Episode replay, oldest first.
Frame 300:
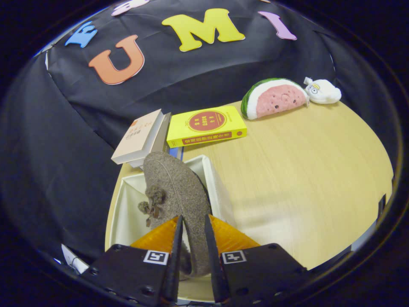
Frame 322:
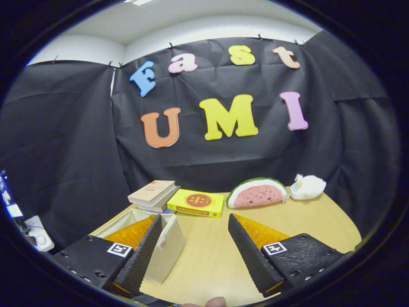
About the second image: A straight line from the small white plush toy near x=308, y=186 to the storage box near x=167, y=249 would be 26.5 inches long.
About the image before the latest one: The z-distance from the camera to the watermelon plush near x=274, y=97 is 16.2 inches.
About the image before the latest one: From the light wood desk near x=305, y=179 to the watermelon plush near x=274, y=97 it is 13.2 inches.
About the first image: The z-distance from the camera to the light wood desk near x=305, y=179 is 10.6 inches.
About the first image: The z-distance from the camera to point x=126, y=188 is 9.6 inches.
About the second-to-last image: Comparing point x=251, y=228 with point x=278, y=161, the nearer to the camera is point x=251, y=228.
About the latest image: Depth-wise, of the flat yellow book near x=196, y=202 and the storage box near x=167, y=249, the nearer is the storage box.
